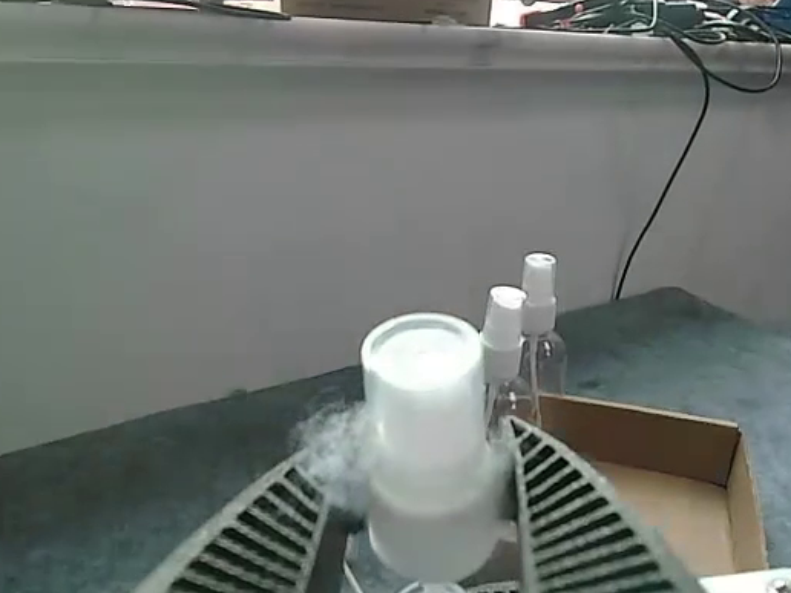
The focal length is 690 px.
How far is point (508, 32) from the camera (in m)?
0.53
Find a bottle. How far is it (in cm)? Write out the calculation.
Pixel: (546, 356)
Edge pixels: (543, 253), (543, 393)
Span in the image = 393 - 253 = 140 px
Actual span ≈ 8.5 cm
Distance = focal length * actual span / span in the image = 690 * 8.5 / 140 = 41.9 cm
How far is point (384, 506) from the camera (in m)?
0.11
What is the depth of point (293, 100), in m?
0.48
